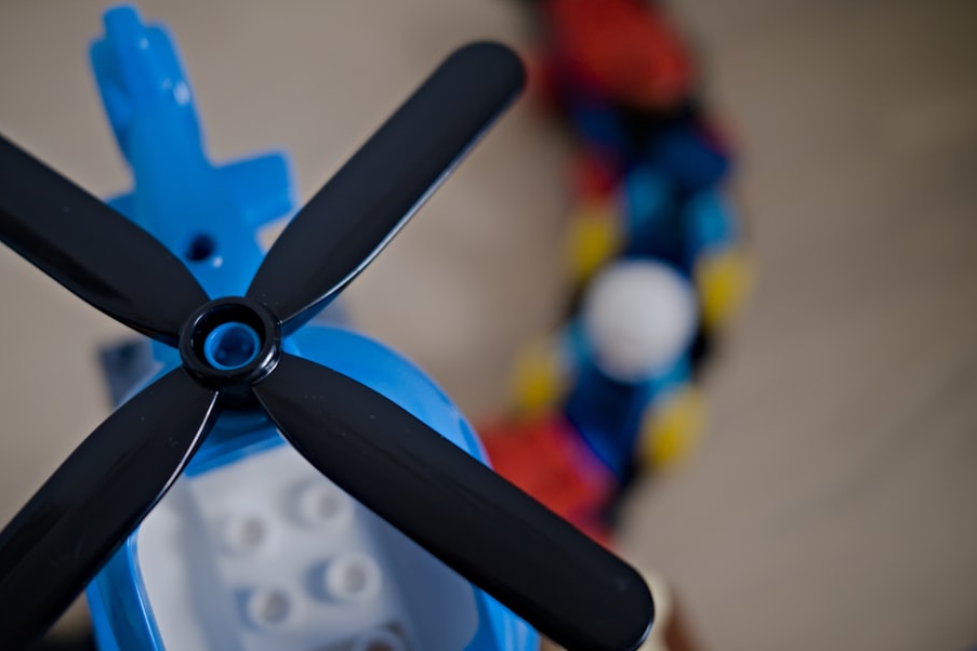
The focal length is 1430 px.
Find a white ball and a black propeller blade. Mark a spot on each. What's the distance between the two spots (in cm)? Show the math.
White ball: pixel (638, 318), depth ≈ 32.3 cm
Black propeller blade: pixel (460, 509), depth ≈ 19.6 cm
Gap across the image ≈ 5.2 cm
Depth gap = 32.3 - 19.6 = 12.7 cm
Straight-line distance = sqrt(gap across the image^2 + depth gap^2) = sqrt(5.2^2 + 12.7^2) = 13.7 cm
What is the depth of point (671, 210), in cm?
35.3
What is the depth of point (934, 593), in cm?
34.6
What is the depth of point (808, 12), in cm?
39.4
